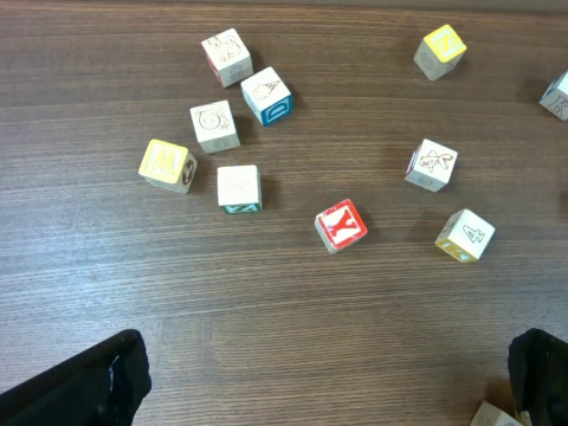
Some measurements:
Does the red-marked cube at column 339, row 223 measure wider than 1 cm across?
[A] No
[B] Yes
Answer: [B] Yes
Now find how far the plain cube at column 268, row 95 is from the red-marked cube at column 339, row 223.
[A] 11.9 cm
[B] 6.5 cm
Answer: [A] 11.9 cm
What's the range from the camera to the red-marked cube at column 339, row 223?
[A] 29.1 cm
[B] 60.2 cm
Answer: [A] 29.1 cm
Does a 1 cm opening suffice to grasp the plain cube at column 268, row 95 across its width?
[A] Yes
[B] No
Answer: [B] No
